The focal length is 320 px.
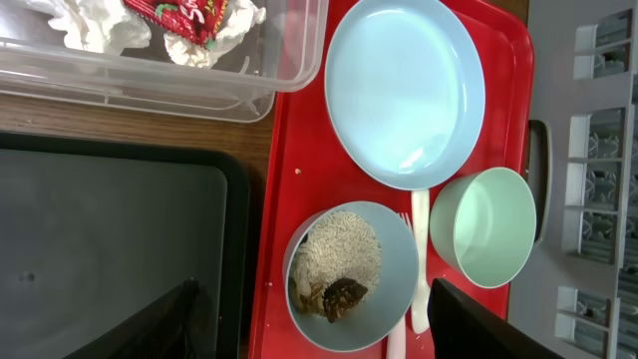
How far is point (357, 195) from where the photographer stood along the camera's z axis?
303 mm

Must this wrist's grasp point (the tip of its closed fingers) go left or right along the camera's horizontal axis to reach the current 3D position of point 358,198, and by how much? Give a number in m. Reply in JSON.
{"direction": "right", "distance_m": 0.037}

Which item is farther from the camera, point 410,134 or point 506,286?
point 506,286

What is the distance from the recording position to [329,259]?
277mm

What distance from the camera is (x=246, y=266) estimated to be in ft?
0.853

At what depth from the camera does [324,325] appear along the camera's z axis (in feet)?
0.861

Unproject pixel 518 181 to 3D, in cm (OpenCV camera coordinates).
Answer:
(20.2, 0.1, 32.7)

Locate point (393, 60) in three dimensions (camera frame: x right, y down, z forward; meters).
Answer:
(0.071, -0.116, 0.311)

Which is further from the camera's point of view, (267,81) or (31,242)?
(31,242)

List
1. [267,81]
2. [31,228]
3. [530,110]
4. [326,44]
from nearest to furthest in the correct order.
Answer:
[267,81] → [31,228] → [326,44] → [530,110]

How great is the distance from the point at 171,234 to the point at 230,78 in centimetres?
14.0

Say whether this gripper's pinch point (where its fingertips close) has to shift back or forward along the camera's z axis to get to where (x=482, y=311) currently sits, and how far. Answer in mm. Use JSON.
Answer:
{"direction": "back", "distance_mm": 24}

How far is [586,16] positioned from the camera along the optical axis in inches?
13.17

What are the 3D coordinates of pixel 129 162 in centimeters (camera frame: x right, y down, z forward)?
(-13.4, -1.3, 22.6)

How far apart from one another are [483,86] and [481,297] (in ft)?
0.783

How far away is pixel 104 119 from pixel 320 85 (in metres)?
0.167

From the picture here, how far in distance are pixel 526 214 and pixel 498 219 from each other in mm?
29

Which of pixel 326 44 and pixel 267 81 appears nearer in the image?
pixel 267 81

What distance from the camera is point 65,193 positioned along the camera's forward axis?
212 mm

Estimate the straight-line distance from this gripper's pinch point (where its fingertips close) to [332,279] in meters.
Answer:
0.186

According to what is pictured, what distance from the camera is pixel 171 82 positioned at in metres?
0.219

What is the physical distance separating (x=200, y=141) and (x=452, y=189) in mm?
237

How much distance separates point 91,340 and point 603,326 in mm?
455

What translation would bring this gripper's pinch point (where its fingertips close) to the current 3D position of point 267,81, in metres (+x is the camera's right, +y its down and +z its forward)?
(-0.025, -0.083, 0.067)

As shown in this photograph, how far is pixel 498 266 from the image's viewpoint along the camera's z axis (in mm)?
339

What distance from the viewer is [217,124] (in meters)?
0.252

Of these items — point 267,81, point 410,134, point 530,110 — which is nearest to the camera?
point 267,81
